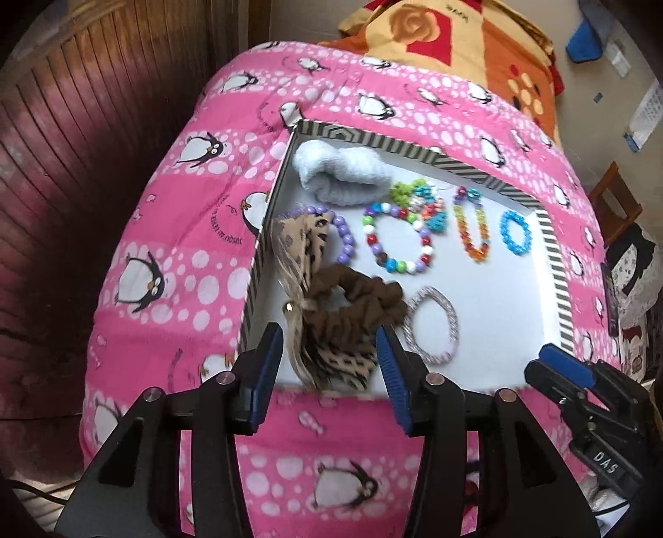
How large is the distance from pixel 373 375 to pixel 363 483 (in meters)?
0.093

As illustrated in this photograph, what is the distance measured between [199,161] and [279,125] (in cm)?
9.8

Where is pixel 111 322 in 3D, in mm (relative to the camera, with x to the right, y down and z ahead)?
(-180, 43, 152)

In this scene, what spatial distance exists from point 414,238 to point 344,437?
179mm

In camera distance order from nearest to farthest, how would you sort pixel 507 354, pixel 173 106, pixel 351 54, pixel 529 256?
pixel 507 354, pixel 529 256, pixel 351 54, pixel 173 106

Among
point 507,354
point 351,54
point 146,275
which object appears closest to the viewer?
point 146,275

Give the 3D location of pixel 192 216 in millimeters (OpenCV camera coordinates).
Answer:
(-115, -46, 192)

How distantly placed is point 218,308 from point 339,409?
4.53 inches

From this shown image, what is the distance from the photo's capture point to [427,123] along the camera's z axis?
0.958 feet

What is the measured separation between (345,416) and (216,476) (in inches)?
5.65

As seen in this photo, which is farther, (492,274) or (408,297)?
(492,274)

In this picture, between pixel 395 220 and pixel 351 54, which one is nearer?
pixel 395 220

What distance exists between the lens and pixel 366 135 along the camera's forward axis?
0.224 m

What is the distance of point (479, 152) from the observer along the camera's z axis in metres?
0.298

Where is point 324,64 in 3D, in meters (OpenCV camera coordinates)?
(-0.005, -0.318, 0.299)

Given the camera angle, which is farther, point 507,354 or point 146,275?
point 507,354

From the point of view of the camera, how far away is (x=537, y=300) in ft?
0.760

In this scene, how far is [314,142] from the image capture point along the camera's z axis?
0.621ft

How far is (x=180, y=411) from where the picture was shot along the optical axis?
0.211 ft

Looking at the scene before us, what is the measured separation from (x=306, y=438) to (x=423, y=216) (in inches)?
8.54

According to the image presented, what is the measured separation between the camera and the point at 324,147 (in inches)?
7.31

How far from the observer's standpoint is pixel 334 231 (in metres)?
0.212

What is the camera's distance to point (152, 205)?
18.7cm
